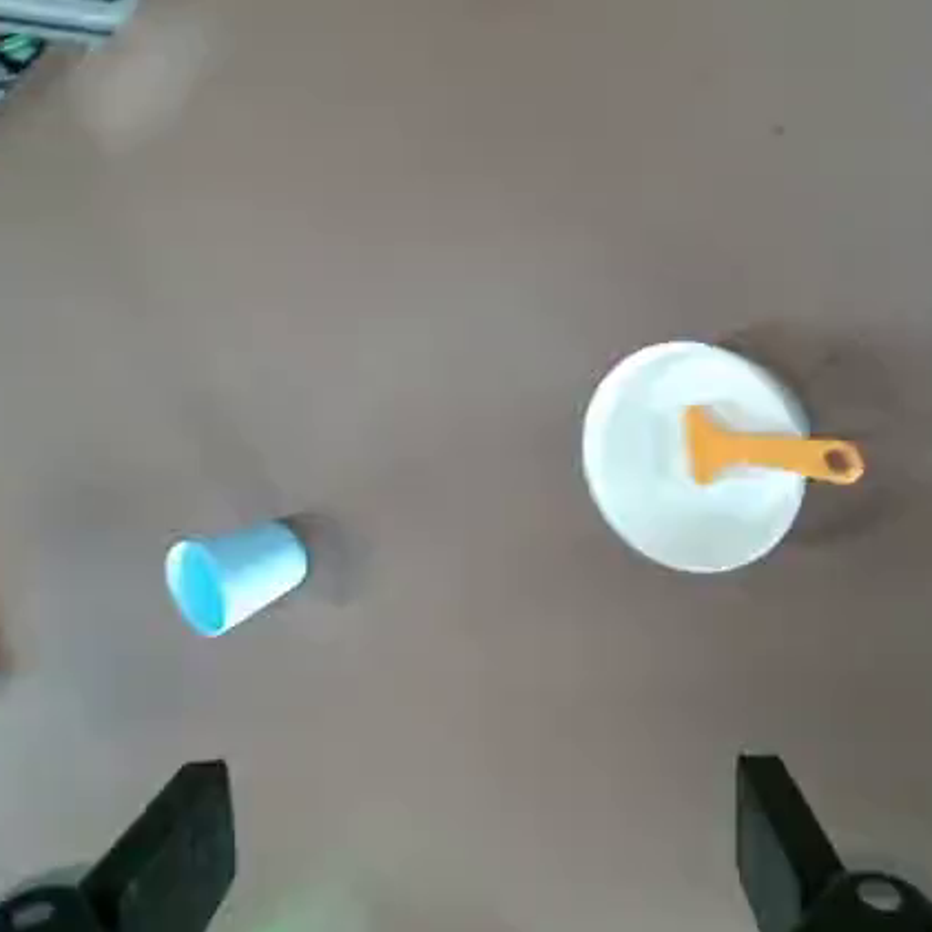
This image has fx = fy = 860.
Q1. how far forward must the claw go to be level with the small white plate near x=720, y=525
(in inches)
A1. 11.6

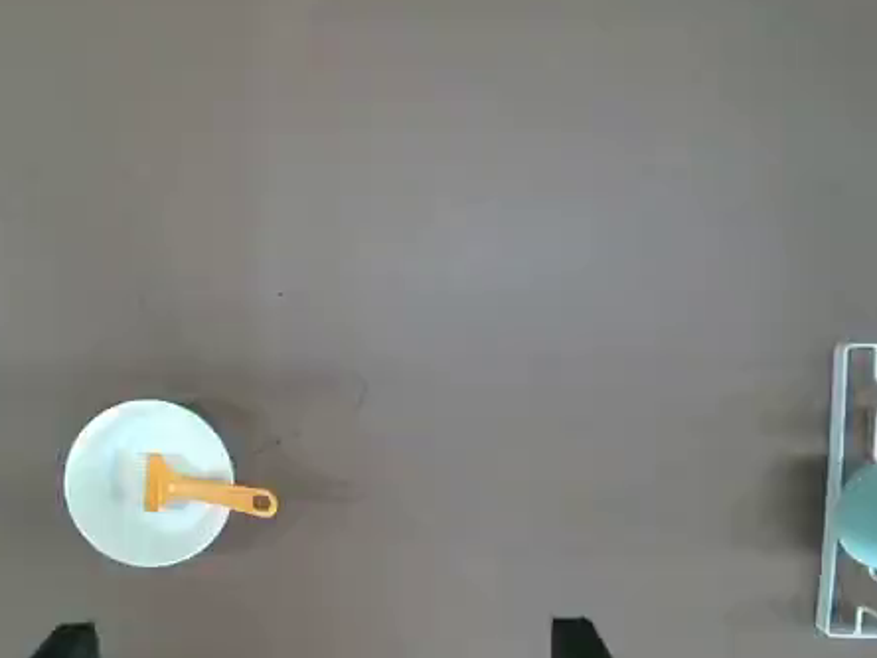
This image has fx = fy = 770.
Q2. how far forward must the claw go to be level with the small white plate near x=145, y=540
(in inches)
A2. 15.4

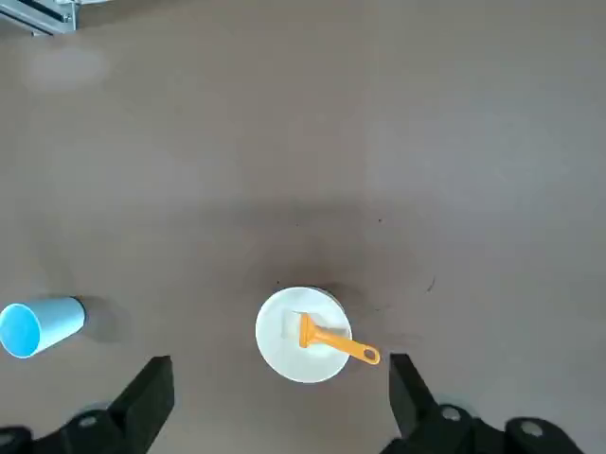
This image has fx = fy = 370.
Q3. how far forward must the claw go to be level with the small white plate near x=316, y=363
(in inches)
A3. 11.3

